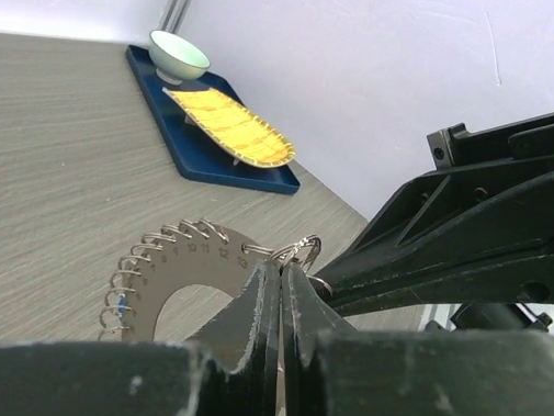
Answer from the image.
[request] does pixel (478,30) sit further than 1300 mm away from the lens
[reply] no
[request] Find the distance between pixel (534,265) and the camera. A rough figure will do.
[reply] ~140 mm
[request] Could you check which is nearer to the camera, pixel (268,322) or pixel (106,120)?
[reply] pixel (268,322)
